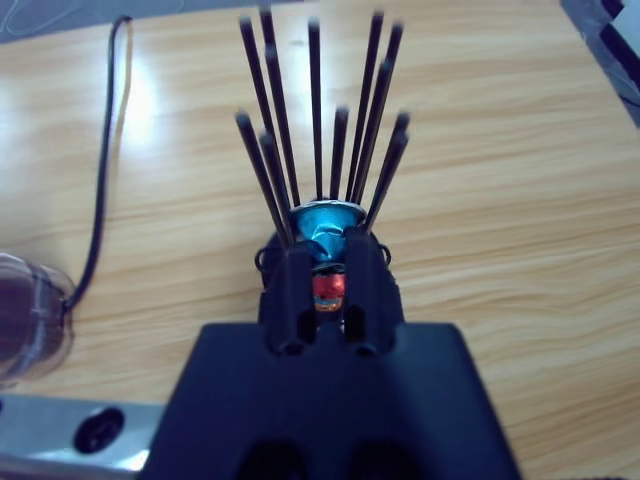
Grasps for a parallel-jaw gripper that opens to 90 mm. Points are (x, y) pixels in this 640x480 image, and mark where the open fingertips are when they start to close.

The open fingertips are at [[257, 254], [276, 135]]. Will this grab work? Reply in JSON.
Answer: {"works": true}

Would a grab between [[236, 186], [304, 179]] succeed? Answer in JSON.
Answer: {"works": true}

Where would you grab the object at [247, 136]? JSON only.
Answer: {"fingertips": [[225, 191], [313, 191]]}

